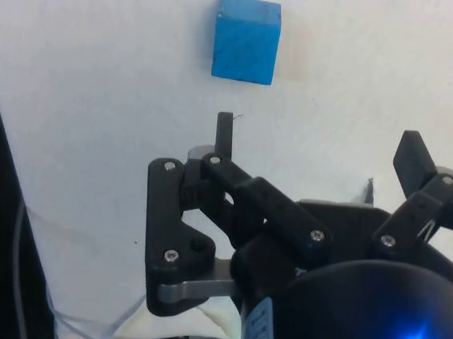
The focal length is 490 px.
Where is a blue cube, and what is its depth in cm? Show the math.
Location: (248, 25)
Opposite edges: (215, 35), (278, 45)
Span in pixels = √((278 - 215)² + (45 - 35)²) = 64 px
Real span ≈ 4.7 cm
Depth = focal length · real span / span in pixels = 490 · 4.7 / 64 = 36.0 cm
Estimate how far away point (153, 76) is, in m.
0.45
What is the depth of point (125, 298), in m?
0.66
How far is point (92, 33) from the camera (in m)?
0.43
